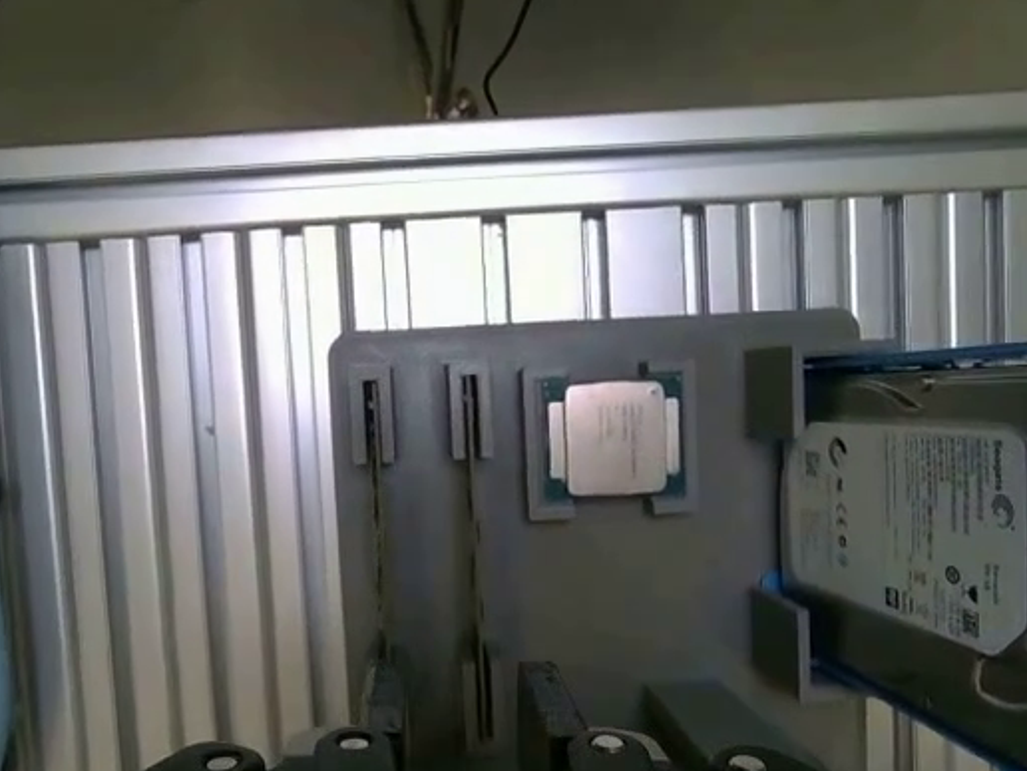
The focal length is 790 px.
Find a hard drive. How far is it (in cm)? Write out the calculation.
Pixel: (908, 469)
Opposite edges: (910, 353), (910, 710)
Apparent size = 710 - 353 = 357 px
Actual size ≈ 10.7 cm
Depth = focal length · actual size / apparent size = 790 · 10.7 / 357 = 23.7 cm
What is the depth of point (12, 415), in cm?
31.5
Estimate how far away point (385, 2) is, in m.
1.12
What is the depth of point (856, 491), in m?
0.25
